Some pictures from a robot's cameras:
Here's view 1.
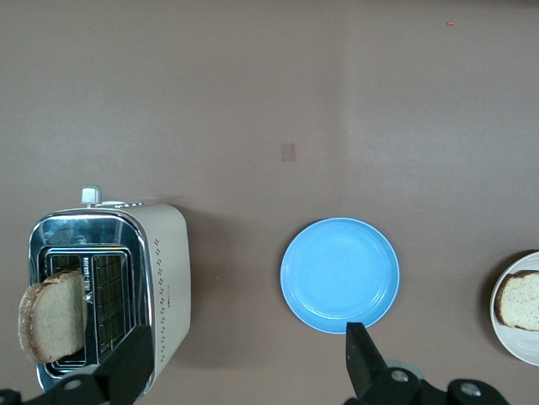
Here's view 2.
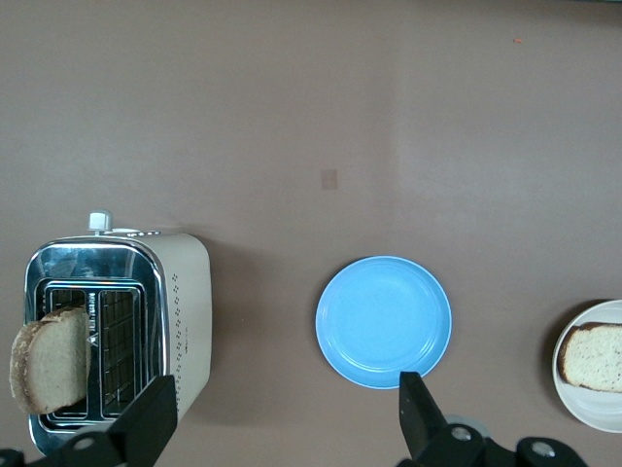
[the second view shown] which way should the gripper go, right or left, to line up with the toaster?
left
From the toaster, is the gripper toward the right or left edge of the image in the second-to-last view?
right
